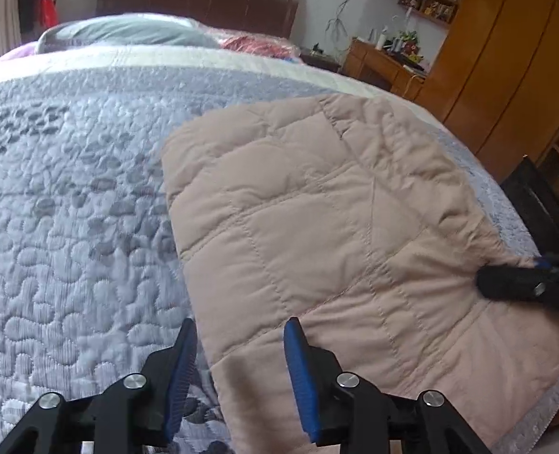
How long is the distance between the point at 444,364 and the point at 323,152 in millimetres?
156

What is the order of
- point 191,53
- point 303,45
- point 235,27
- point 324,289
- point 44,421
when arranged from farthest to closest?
point 303,45 > point 235,27 > point 191,53 > point 324,289 > point 44,421

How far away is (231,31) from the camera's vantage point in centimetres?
209.9

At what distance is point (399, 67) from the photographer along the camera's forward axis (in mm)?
2117

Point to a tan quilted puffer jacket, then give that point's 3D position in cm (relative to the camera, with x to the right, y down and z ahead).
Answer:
[326,230], at (2.6, 0.2, 16.1)

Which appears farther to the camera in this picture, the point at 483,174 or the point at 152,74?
the point at 483,174

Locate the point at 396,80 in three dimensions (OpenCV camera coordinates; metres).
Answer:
(1.039, -1.261, 2.179)

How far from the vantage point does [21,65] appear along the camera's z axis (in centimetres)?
41.4

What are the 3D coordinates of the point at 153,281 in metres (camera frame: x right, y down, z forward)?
(-0.095, 0.041, 0.205)

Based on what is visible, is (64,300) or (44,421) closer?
(44,421)

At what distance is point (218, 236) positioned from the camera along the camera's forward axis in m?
0.162

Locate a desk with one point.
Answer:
(371, 65)

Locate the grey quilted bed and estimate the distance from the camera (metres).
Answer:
(15, 235), 0.182 metres

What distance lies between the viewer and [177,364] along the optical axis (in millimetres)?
82

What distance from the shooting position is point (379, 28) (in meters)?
2.561

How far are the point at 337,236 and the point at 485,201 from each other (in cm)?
59.4

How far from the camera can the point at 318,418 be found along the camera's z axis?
66 millimetres

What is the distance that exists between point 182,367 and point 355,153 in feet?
0.592

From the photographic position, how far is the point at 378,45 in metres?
2.420

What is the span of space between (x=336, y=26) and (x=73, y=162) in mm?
3132
